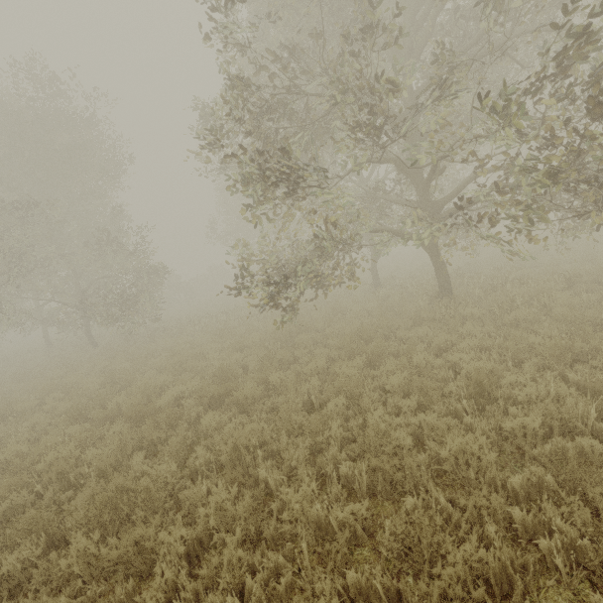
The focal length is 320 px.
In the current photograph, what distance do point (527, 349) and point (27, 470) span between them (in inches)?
413

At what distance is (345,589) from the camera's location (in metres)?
3.13

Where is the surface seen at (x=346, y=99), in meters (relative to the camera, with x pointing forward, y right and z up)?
(6.63, 0.95, 4.24)

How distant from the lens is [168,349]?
13.7 m

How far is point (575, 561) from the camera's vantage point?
9.69 ft

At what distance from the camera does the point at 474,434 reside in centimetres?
433

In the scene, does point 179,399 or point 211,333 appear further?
point 211,333

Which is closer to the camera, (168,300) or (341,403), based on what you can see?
(341,403)

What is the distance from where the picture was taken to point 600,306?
7276 millimetres

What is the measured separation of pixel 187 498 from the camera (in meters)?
4.88

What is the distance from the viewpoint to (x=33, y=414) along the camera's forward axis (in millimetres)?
9660

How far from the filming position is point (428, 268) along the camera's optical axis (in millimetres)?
17457

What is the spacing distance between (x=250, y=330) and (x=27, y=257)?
11.0m

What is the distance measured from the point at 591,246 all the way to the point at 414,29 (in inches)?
469

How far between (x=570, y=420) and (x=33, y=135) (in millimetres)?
22261

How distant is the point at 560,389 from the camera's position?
471cm

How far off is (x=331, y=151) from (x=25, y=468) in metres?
13.2

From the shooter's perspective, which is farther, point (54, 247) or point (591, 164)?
point (54, 247)

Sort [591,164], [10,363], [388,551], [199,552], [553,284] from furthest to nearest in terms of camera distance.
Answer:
[10,363] → [553,284] → [591,164] → [199,552] → [388,551]

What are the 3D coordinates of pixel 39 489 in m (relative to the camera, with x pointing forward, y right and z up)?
(5.65, -4.62, -3.31)

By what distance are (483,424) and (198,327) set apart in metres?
14.8

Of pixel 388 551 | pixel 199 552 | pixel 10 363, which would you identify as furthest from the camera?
pixel 10 363

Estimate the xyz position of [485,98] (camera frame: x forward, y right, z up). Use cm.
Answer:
(458, 268, 295)
